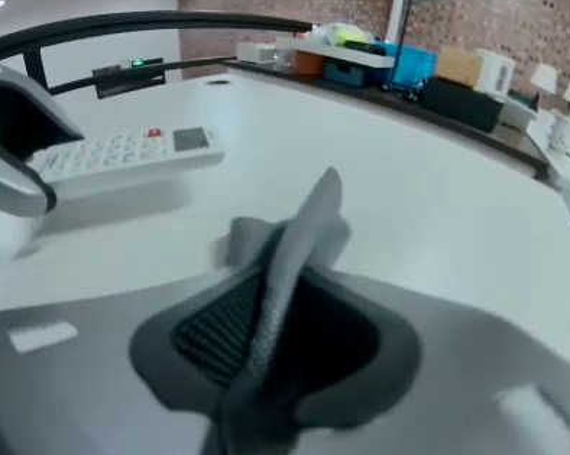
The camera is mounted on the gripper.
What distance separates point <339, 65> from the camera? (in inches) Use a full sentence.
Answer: Relative to the camera, point <339, 65> sits at a depth of 20.3 inches.
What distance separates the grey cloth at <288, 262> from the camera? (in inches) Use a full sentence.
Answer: Relative to the camera, the grey cloth at <288, 262> sits at a depth of 4.3 inches.
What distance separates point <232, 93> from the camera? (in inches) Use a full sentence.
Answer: Relative to the camera, point <232, 93> sits at a depth of 14.6 inches.
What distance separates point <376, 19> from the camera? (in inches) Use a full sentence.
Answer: Relative to the camera, point <376, 19> sits at a depth of 64.0 inches.
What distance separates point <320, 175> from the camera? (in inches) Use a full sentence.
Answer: Relative to the camera, point <320, 175> sits at a depth of 8.1 inches.
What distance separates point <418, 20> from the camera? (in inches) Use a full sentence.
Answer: Relative to the camera, point <418, 20> sits at a depth of 54.4 inches.
